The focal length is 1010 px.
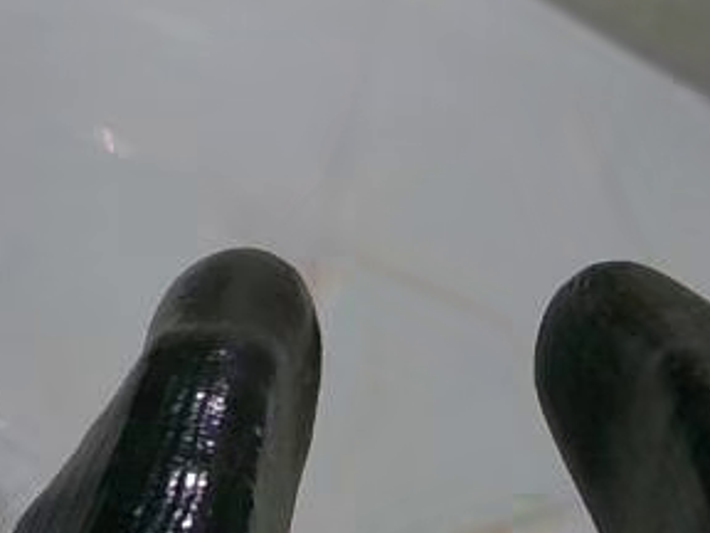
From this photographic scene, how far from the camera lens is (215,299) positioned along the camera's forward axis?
0.088 m

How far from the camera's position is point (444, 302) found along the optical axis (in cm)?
30.9

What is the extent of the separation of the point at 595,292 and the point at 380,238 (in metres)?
0.236

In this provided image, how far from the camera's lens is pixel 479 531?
8.93 inches

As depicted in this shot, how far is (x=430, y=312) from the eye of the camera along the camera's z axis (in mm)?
301

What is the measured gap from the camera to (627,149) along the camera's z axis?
494 mm

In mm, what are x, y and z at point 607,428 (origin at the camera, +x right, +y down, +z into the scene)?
(22, 14, 89)

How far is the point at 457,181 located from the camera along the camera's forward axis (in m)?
0.392

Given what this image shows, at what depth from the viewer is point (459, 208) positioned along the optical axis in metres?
0.369

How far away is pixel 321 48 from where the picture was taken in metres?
0.481

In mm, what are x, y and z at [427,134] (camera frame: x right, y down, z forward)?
(31, -56, 424)

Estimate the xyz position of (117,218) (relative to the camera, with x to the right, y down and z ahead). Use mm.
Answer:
(-69, -14, 293)

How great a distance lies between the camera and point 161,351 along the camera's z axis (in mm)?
76

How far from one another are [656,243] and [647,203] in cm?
4.0

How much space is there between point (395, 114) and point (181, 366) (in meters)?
0.368

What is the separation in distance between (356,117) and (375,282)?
128 mm
